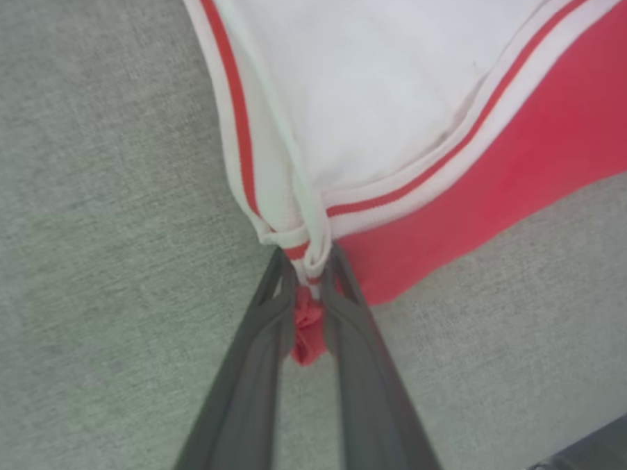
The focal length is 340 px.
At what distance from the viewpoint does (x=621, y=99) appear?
11.8 cm

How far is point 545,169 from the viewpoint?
0.392ft

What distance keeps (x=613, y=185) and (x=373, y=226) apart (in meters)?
0.105

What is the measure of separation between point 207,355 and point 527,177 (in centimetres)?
13.0

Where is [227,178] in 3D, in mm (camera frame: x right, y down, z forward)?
(-28, -18, 111)

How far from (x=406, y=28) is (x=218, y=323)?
0.116m

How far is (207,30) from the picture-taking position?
3.98 inches

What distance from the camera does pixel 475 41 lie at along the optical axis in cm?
11.0

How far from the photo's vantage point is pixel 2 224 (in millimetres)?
105

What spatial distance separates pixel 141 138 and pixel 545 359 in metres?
0.182

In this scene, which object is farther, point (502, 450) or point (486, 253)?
point (502, 450)

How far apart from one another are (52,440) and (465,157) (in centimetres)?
17.4

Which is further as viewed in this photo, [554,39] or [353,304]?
[554,39]

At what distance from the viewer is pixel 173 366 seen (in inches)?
4.66

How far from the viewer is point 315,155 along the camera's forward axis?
0.350ft

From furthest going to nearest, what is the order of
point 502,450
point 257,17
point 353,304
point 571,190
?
point 502,450 → point 571,190 → point 257,17 → point 353,304

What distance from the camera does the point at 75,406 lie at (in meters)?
0.116

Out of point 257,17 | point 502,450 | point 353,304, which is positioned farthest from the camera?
point 502,450

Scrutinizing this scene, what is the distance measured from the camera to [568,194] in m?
0.125

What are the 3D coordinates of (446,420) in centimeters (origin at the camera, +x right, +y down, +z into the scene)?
(5.8, 8.0, 14.4)

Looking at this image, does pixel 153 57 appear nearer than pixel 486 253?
Yes

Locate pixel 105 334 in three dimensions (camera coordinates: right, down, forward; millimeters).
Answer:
(-69, 33, 113)

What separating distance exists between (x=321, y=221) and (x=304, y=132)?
2.8 cm
